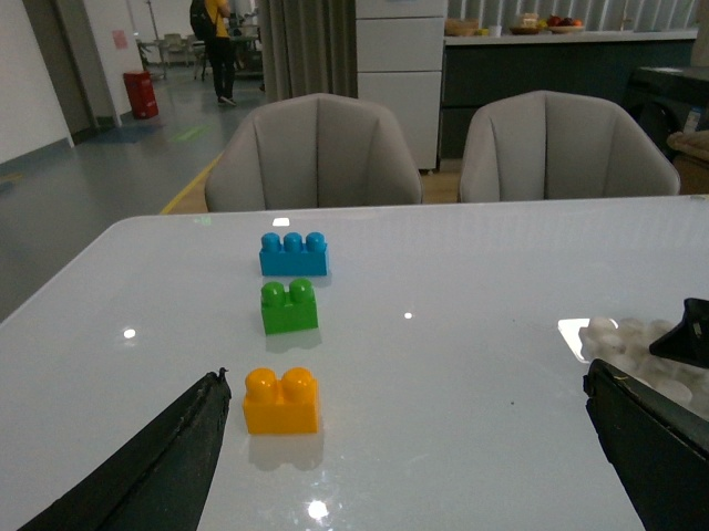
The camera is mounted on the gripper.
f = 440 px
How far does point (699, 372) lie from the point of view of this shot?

40.4 centimeters

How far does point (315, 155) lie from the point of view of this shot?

99.1 centimeters

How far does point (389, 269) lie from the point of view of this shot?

65.6 centimeters

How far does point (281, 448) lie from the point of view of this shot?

38.7 centimeters

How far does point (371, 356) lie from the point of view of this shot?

48.8 centimeters

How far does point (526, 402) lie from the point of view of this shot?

42.0 centimeters

